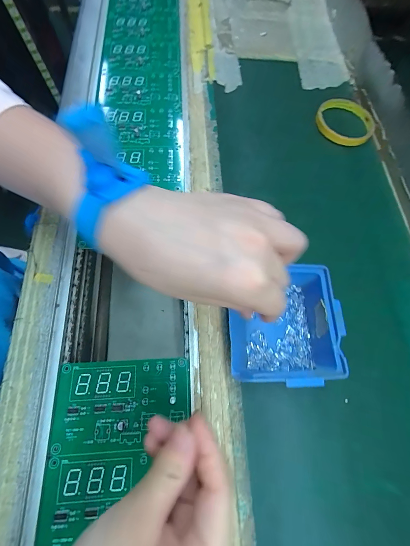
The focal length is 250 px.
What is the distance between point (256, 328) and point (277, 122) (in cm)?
32.6

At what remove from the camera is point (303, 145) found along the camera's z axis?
15.46 inches

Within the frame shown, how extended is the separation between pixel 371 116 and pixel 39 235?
47.6 centimetres

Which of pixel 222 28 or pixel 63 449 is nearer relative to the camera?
pixel 63 449

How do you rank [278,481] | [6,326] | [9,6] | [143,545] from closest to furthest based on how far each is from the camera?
[143,545]
[278,481]
[6,326]
[9,6]

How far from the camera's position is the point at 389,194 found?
339 millimetres

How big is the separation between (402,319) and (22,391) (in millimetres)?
390

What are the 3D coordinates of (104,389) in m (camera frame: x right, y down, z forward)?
(-0.097, 0.113, 0.246)

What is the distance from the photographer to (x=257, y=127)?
392 mm

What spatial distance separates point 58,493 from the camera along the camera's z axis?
0.22 metres

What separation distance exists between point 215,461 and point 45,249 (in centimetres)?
26.4

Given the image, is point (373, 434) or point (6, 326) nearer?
point (373, 434)

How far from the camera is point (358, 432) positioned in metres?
0.24

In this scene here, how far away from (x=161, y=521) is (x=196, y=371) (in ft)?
0.40

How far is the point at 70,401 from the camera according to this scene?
24.0 centimetres

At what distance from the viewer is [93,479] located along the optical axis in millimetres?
220

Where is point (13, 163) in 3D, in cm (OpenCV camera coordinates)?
(-14.7, -8.4, 19.5)

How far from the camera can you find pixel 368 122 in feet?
1.24

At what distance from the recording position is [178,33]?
18.64 inches

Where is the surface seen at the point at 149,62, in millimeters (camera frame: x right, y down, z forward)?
(-93, -357, 429)

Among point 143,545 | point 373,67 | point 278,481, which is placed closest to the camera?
point 143,545

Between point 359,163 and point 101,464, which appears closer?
point 101,464

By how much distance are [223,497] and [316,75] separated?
567 mm
